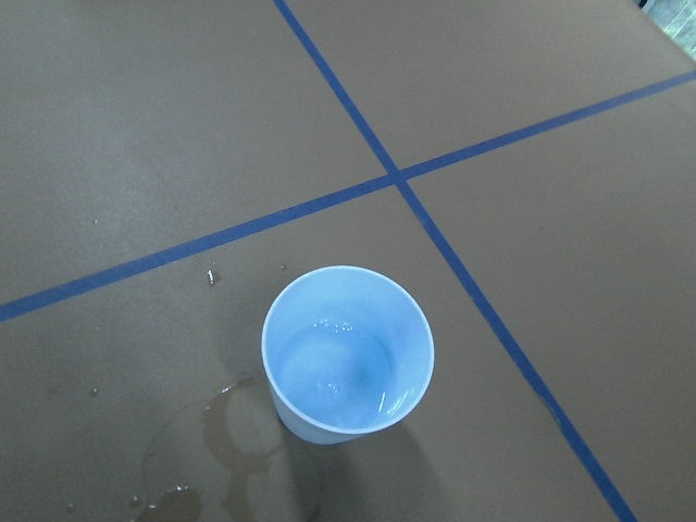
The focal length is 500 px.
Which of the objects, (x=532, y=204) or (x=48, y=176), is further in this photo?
(x=532, y=204)

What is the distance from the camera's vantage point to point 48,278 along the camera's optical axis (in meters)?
0.301

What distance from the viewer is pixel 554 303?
0.364 m

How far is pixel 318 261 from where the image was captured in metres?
0.344

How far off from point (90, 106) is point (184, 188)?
10.5 cm

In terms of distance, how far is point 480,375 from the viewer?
1.060 ft

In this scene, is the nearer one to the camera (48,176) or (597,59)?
(48,176)

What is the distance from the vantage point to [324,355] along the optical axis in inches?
11.33

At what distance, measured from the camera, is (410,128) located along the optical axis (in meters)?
0.431

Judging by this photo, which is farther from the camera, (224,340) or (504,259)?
(504,259)

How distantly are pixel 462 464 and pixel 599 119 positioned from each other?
1.219 feet

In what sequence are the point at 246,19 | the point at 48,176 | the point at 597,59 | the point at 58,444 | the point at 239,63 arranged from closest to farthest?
1. the point at 58,444
2. the point at 48,176
3. the point at 239,63
4. the point at 246,19
5. the point at 597,59

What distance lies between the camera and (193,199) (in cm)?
35.0

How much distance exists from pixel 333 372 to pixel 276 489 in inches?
2.67

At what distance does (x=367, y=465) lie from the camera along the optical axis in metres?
0.280

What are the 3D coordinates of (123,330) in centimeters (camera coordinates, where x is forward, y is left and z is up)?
(29.3, 13.2, -4.2)

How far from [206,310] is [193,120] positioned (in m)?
0.163

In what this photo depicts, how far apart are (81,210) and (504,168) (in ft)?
1.073

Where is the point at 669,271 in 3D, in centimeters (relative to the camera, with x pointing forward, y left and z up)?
(40.4, -25.9, -1.0)

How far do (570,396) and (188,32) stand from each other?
1.382 feet

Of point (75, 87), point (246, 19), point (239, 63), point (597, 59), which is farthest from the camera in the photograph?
point (597, 59)

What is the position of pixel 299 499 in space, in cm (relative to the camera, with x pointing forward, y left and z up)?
(26.4, 2.6, -12.7)

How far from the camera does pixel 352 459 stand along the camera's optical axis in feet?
0.921
